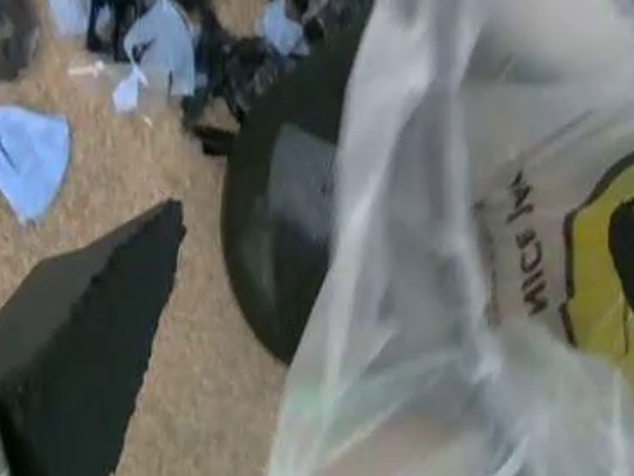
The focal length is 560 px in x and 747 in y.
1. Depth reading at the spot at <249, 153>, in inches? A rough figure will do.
17 inches
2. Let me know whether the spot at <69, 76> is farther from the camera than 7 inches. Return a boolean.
True
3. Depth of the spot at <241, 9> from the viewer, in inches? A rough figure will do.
19 inches
